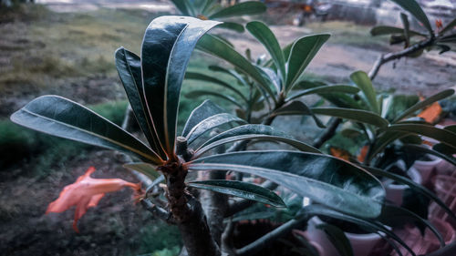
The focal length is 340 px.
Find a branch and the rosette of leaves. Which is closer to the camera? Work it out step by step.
Branch: pixel (399, 56), depth ≈ 39.7 cm
Rosette of leaves: pixel (266, 76), depth ≈ 34.9 cm
Compare the depths: 34.9 < 39.7
Closer: rosette of leaves
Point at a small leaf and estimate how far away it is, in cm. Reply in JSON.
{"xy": [78, 125], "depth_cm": 19.0}
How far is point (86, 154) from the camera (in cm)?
44.9
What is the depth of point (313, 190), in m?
0.165
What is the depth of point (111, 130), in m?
0.196
